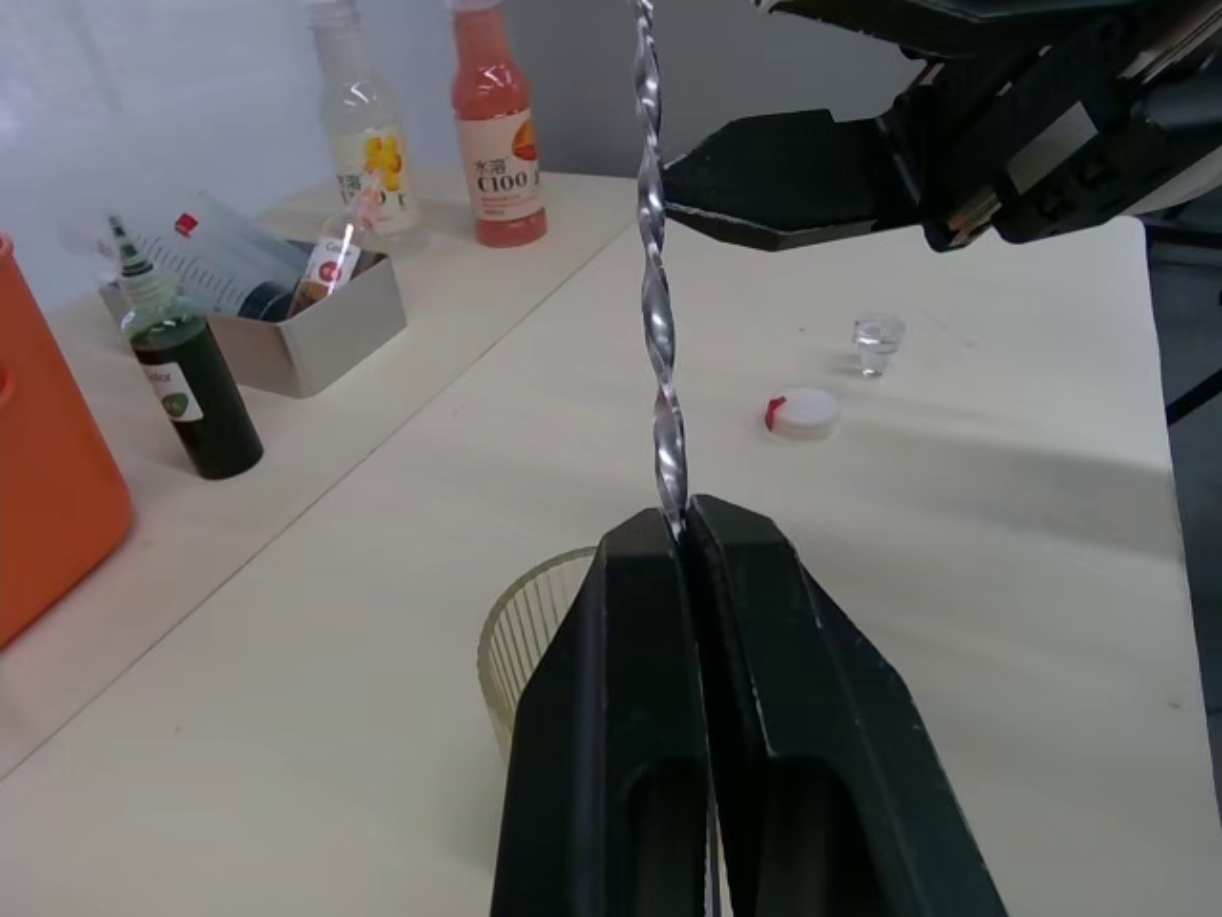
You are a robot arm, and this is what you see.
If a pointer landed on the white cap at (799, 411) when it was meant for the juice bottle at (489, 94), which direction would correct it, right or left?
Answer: left
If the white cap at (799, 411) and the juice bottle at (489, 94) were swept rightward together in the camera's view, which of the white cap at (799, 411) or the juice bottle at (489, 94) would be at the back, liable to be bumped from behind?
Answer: the juice bottle
